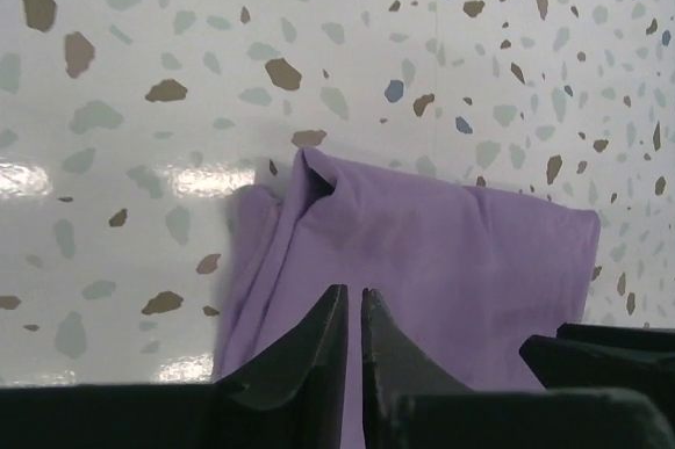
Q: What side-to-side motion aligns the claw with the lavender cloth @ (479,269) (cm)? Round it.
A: right 8
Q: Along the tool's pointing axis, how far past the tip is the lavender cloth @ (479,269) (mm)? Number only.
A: 96
